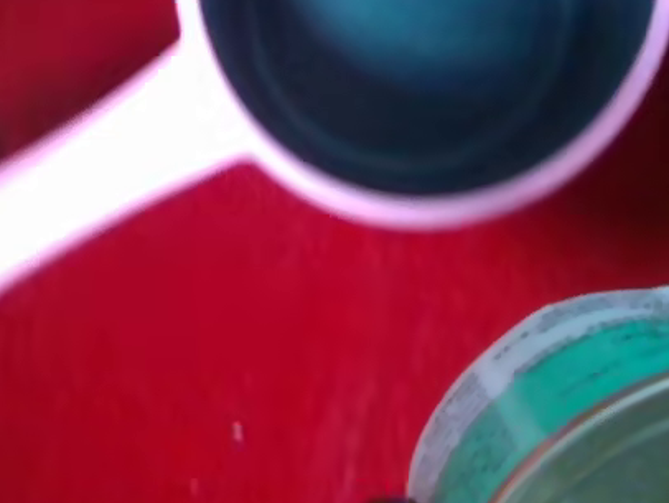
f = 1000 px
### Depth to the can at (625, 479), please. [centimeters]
9.2 cm.

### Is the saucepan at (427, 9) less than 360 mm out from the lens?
Yes.

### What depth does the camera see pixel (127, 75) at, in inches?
8.7 in.

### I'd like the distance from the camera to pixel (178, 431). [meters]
0.230 m.

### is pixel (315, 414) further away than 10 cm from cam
Yes.

